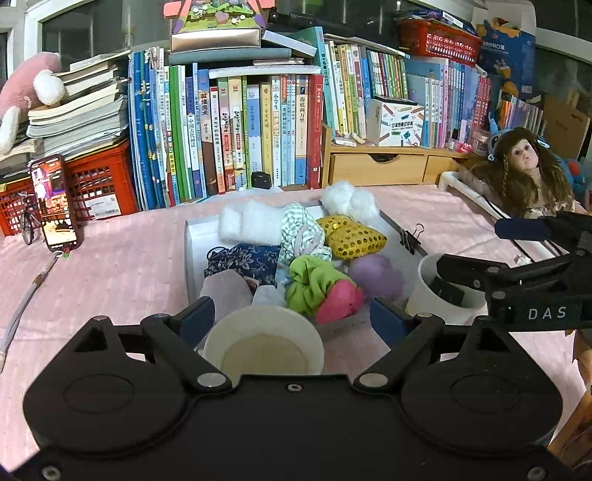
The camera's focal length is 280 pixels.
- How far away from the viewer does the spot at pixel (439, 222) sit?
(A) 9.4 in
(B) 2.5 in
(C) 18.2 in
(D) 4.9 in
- (C) 18.2 in
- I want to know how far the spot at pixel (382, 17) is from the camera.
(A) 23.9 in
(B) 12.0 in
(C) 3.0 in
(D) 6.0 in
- (A) 23.9 in
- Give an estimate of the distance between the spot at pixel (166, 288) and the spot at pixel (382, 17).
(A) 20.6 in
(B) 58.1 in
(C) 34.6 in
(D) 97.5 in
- (C) 34.6 in
